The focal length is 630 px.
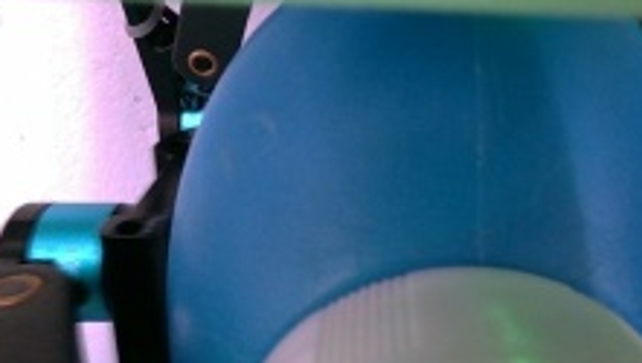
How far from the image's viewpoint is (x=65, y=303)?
0.238ft

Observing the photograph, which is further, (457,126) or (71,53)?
(71,53)

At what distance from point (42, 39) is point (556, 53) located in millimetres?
241

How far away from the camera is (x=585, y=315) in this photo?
0.062 m

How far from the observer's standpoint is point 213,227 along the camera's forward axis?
76 millimetres

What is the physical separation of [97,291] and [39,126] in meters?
0.211

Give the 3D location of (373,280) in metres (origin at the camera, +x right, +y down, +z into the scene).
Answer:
(0.006, 0.011, 0.068)

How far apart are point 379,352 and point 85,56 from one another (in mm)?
239

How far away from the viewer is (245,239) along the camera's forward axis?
2.88 inches

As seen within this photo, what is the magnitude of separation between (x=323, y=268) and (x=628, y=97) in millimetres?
40

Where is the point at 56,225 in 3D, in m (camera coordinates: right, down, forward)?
(-0.037, 0.006, 0.090)

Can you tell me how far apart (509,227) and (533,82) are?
0.016 meters

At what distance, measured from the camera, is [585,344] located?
2.23 inches

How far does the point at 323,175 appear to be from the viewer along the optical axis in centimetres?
7.0

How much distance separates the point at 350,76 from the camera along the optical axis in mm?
70

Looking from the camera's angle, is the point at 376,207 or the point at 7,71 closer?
the point at 376,207

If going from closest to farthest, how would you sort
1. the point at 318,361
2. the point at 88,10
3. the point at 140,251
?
the point at 318,361
the point at 140,251
the point at 88,10

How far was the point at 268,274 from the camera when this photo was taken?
7.2 centimetres

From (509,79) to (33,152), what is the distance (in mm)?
255

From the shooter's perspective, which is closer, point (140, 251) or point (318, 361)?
point (318, 361)

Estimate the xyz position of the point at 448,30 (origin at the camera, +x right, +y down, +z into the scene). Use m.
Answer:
(0.014, -0.017, 0.069)

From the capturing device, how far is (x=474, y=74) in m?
0.068

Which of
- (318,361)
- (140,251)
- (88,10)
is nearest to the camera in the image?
(318,361)
